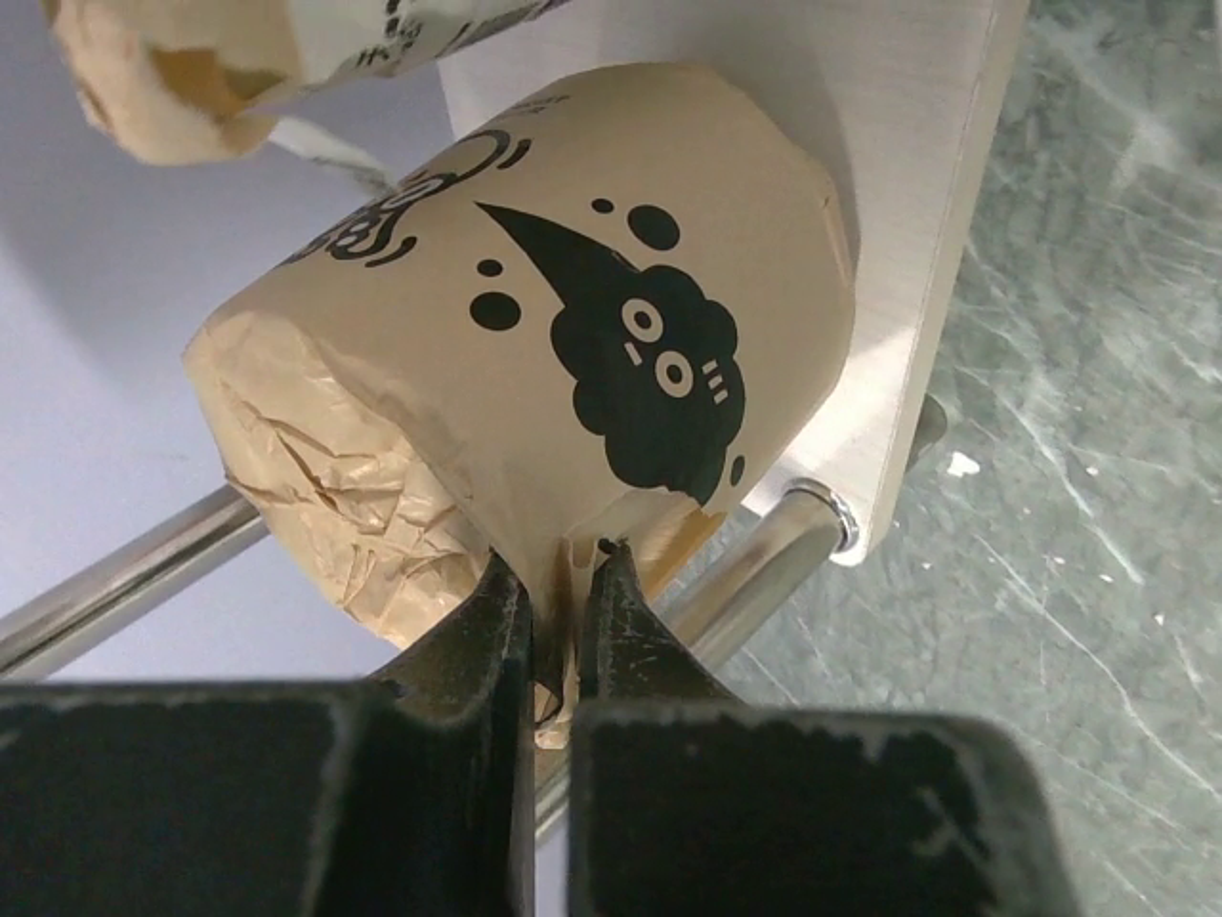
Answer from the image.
**How long is the tan printed roll in reality, in inches? No need to be exact. Write numbers in words.**
five inches

**For my lab report, what is the width of the tan printed roll, in inches? No need to be exact. Write numbers in words.**
four inches

**depth from camera for the tan printed roll
Report lengths in inches. No need to be exact. Write numbers in words.**
five inches

